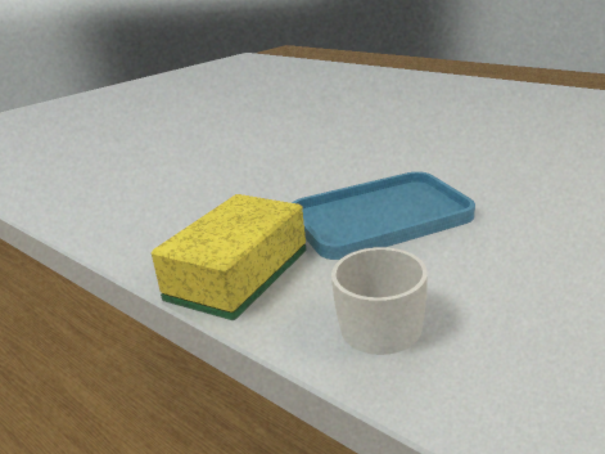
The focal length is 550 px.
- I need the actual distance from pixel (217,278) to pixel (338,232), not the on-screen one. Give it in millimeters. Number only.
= 129
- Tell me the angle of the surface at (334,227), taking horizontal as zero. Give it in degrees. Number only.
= 0
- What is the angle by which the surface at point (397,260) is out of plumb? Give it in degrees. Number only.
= 1
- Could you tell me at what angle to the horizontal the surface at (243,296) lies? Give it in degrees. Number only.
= 88
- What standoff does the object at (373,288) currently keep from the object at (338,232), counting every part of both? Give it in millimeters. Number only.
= 58
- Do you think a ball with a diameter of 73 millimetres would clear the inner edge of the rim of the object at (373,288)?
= No
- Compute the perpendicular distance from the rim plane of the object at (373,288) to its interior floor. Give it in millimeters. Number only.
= 38
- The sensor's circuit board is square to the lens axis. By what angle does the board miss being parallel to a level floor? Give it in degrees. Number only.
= 62
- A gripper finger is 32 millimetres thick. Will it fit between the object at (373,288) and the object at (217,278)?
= Yes
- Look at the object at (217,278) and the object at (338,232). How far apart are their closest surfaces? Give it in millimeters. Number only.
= 6
